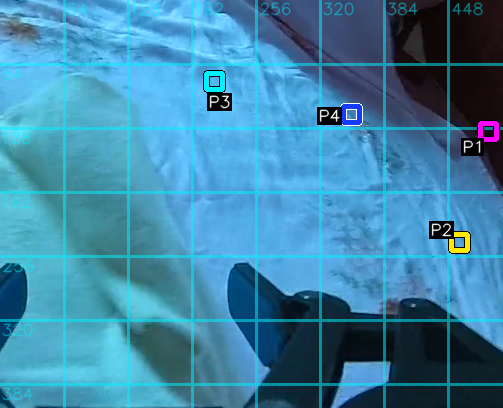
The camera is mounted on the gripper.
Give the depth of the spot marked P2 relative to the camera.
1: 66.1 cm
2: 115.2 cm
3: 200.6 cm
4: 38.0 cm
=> 1
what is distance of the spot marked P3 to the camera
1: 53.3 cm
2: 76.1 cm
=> 1
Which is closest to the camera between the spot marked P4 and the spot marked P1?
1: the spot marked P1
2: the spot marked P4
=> 2
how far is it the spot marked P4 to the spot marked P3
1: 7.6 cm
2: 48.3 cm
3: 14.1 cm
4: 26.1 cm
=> 4
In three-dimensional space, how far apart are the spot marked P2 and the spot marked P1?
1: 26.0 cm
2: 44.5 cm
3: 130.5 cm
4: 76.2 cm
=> 2
